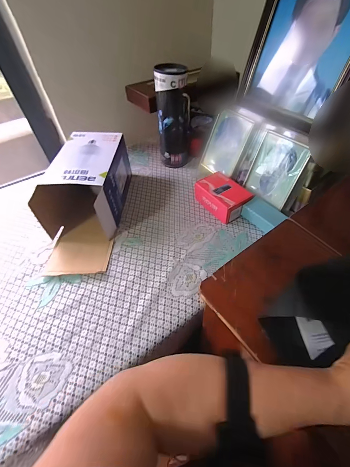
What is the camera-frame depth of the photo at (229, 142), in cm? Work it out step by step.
Edge pixels: (236, 110), (208, 174)
Real size across the line of sight ≈ 20.7 cm
Size in pixels = √((236 − 208)² + (174 − 110)²) = 70 px
Focal length ≈ 240 px
Distance = focal length × real size / size in pixels = 240 × 20.7 / 70 = 71.0 cm
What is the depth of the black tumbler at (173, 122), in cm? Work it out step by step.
Edge pixels: (169, 63), (178, 168)
Real size across the line of sight ≈ 32.1 cm
Size in pixels = √((178 − 169)² + (168 − 63)²) = 105 px
Distance = focal length × real size / size in pixels = 240 × 32.1 / 105 = 73.4 cm
